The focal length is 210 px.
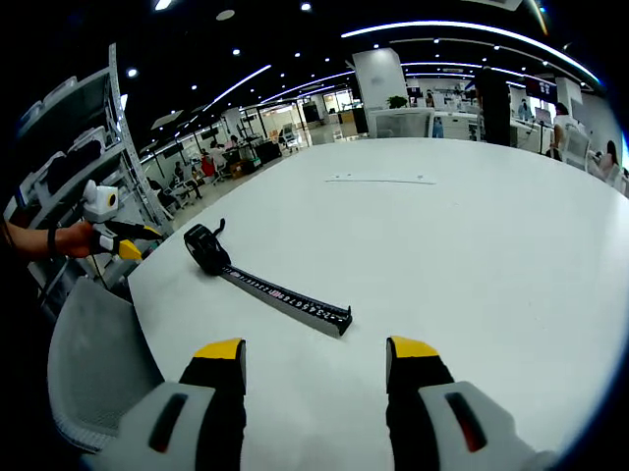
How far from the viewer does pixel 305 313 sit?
220 millimetres

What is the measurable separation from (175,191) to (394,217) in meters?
5.102

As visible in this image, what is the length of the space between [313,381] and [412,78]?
706.5cm

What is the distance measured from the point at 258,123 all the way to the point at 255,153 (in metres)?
1.443

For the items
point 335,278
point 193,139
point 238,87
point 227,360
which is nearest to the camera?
point 227,360

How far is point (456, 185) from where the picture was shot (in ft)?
1.260

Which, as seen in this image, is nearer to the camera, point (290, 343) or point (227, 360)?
point (227, 360)

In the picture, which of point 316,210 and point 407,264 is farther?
point 316,210

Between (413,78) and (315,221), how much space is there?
6.842 meters

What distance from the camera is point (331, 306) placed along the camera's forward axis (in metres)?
0.213

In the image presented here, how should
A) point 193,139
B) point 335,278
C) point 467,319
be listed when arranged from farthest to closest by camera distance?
point 193,139, point 335,278, point 467,319

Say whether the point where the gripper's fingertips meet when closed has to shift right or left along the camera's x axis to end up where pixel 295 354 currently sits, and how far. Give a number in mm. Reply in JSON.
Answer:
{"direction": "left", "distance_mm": 27}

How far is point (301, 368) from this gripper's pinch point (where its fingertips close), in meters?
0.083

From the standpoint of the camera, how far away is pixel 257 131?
5314 mm

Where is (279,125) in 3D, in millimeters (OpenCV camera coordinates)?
(-1112, -3431, 5264)

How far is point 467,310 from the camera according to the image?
0.562 ft

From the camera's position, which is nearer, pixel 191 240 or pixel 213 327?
pixel 213 327

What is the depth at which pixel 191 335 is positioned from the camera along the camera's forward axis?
0.236 metres

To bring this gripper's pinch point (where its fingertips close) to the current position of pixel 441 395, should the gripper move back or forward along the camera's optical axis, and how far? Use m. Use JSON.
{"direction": "back", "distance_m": 0.080}

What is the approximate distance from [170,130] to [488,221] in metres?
7.170

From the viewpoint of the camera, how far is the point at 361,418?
0.404 ft

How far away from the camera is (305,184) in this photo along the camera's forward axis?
59.1 centimetres

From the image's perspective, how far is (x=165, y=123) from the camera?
12.838 ft

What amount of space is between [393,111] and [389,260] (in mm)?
1065

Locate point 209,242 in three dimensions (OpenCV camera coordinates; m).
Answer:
(-0.187, 0.000, 0.325)

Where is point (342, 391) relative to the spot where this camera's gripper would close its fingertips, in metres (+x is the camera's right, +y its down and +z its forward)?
(0.018, 0.070, 0.024)

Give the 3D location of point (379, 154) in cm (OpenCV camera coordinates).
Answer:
(22.7, -32.6, 69.1)
